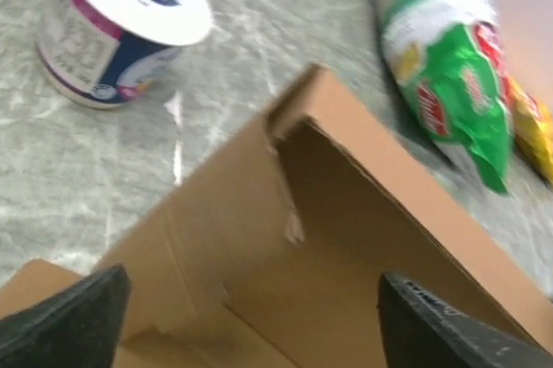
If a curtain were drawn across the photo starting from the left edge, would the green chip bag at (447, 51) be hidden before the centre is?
No
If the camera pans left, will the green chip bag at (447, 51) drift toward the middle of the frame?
No
